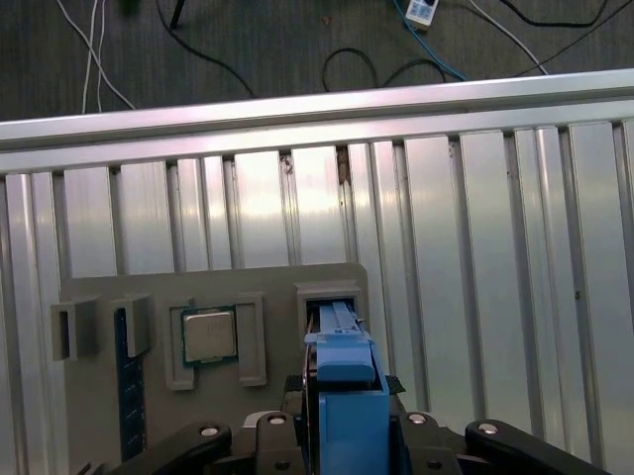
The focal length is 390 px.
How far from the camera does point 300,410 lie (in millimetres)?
126

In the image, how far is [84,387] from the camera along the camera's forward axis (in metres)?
0.261

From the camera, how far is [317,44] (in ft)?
3.702

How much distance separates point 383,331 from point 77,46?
128.2 centimetres

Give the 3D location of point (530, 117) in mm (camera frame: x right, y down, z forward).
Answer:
(154, -89, 278)

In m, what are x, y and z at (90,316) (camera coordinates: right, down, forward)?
(-0.147, 0.049, 0.256)

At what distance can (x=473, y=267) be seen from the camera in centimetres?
27.8

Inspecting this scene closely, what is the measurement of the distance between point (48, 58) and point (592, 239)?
1.386 metres

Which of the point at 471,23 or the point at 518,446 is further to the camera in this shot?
the point at 471,23

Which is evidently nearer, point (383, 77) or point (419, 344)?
point (419, 344)

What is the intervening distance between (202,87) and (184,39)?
0.151 metres

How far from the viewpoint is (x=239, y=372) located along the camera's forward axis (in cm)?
25.6

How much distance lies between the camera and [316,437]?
0.406ft

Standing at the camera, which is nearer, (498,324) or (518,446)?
(518,446)

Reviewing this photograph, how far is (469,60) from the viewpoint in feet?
3.745

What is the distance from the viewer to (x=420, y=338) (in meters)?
0.277

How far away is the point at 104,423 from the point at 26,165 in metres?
0.185

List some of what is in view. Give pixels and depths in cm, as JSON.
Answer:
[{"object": "square silver chip", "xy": [210, 333], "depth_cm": 25.4}, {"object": "disk", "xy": [344, 341], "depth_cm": 14.1}, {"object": "blue memory strip", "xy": [123, 396], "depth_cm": 23.8}]
